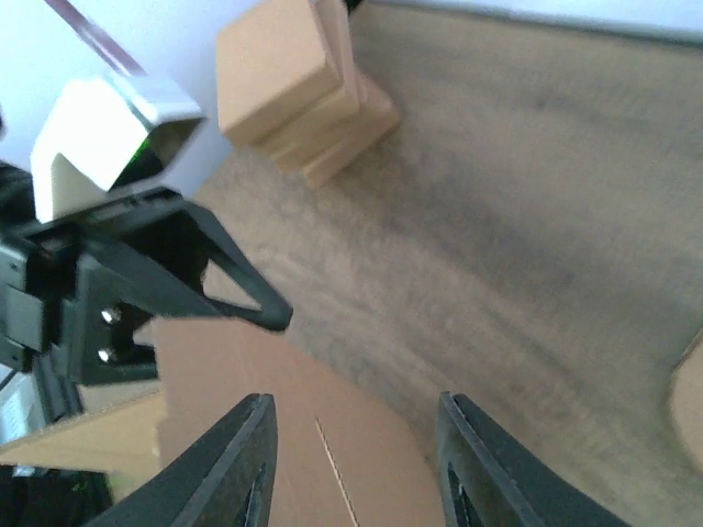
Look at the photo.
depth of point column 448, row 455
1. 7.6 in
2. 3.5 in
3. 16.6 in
2
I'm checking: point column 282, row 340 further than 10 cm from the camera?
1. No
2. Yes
2
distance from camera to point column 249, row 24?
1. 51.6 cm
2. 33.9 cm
1
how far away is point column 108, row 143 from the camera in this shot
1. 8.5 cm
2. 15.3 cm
2
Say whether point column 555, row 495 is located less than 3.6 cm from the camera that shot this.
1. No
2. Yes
1
